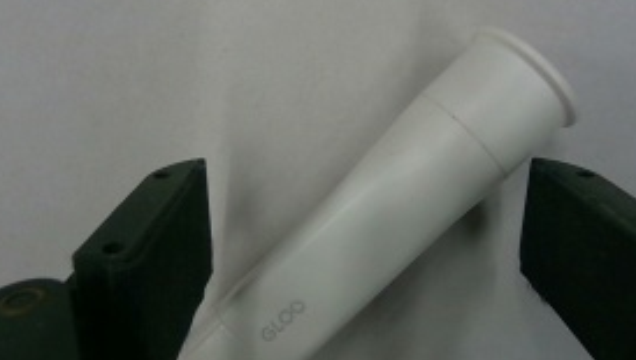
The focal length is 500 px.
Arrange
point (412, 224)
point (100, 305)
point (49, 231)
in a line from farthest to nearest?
1. point (49, 231)
2. point (412, 224)
3. point (100, 305)

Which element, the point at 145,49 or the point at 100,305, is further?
the point at 145,49

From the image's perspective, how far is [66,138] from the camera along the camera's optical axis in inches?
4.64

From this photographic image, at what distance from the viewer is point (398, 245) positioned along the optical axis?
99 millimetres

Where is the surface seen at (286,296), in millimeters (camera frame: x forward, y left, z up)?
(100, 6, -23)

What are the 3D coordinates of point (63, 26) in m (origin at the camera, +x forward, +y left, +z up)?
(0.117, 0.060, 0.036)

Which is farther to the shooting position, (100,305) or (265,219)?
(265,219)

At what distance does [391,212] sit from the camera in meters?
0.098

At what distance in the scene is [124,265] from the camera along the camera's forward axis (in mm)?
63

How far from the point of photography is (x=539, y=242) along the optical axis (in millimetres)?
89

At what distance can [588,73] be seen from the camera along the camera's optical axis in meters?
0.110

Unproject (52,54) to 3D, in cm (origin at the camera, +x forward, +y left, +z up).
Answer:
(11.8, 6.3, 3.0)

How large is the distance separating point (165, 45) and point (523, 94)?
0.259 feet

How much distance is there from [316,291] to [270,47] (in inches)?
2.17

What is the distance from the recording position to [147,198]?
0.078 metres

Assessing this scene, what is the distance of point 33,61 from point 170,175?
60mm

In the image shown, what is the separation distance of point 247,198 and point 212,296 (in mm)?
23

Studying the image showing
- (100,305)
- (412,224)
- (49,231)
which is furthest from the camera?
(49,231)

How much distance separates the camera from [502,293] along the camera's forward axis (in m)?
0.113

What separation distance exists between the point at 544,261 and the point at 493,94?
32 mm

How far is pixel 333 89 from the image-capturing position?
0.114m

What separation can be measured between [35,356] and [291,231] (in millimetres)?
66
